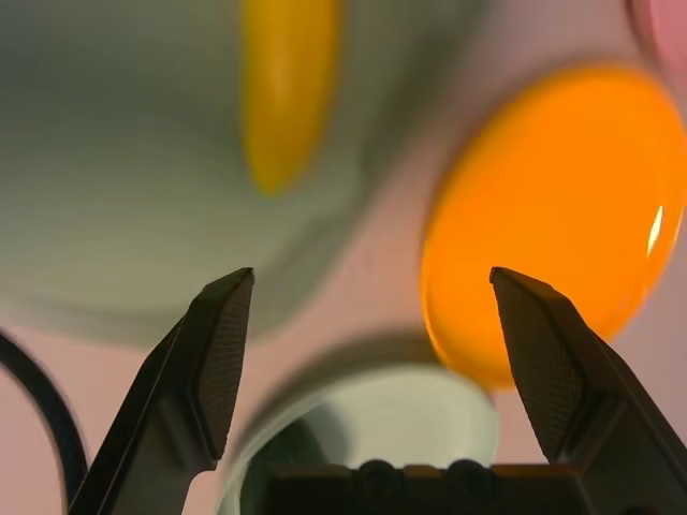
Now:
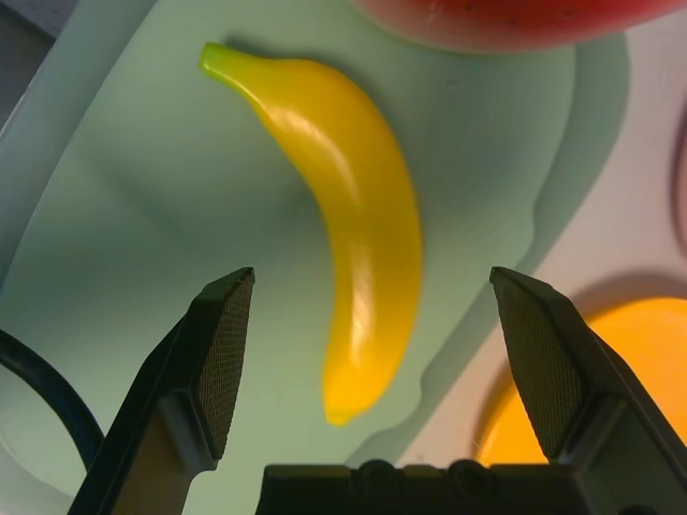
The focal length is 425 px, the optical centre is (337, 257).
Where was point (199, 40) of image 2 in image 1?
out of view
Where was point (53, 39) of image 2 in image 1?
out of view
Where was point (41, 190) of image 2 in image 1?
out of view
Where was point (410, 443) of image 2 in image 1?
[364, 235]
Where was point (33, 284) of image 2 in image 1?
out of view
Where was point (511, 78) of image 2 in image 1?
out of view
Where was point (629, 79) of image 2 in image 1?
out of view
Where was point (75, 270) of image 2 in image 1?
out of view
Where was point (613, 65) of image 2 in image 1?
out of view
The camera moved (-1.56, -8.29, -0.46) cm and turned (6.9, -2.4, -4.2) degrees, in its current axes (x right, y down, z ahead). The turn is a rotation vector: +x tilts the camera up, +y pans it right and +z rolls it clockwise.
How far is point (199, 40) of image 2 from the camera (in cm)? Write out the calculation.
Match in image 1: out of view, so can't triangulate
Depth ≈ 15.3 cm
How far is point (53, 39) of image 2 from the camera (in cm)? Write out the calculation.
Match in image 1: out of view, so can't triangulate
Depth ≈ 14.7 cm
